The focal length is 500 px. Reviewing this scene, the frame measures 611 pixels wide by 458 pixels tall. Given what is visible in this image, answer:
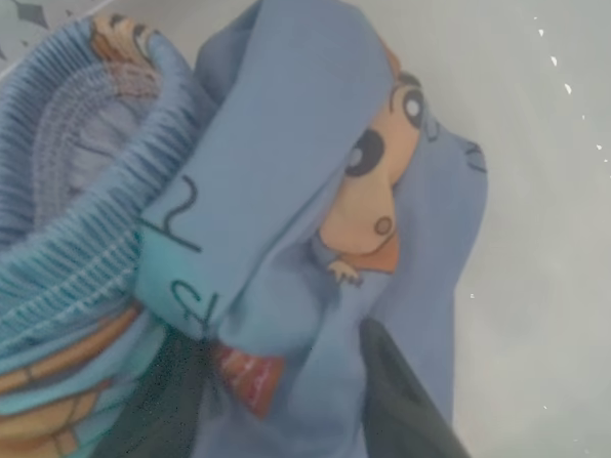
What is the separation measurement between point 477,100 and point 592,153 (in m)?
0.036

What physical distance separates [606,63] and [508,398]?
0.335 feet

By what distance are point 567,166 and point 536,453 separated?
90 mm

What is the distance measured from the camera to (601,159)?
0.484ft

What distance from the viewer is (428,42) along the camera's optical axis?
0.150m

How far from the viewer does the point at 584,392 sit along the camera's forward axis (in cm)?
15.4

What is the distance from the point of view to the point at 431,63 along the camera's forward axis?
150mm

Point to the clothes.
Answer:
[252,194]

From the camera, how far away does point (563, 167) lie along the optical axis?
0.497ft

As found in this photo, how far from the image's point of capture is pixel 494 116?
5.95 inches

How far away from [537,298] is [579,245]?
0.020 metres

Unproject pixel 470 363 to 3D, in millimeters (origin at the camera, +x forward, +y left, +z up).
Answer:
(156, -52, -43)

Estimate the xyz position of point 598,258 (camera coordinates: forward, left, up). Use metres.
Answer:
(0.152, -0.088, -0.009)

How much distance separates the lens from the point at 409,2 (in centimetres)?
14.9

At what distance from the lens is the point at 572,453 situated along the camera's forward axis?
0.150 meters
